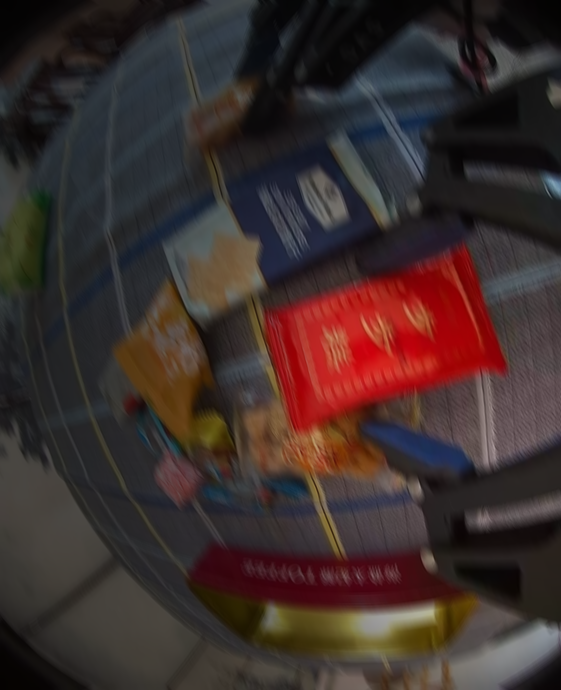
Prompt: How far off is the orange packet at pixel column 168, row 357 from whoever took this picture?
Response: about 12.1 cm

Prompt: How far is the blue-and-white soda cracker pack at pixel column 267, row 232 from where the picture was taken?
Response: about 11.7 cm

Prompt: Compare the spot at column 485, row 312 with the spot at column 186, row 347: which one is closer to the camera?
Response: the spot at column 485, row 312

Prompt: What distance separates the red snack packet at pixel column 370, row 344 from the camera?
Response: about 10.5 cm

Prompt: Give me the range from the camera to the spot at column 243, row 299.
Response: about 12.8 cm

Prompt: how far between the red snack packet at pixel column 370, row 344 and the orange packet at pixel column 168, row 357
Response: about 9.5 cm

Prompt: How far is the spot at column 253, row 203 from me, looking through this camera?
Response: about 11.7 cm

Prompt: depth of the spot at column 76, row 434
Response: about 24.0 cm

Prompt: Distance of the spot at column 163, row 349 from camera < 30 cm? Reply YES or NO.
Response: YES

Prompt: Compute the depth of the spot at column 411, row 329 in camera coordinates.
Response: about 9.9 cm

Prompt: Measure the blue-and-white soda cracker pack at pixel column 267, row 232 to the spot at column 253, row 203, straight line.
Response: about 1.8 cm

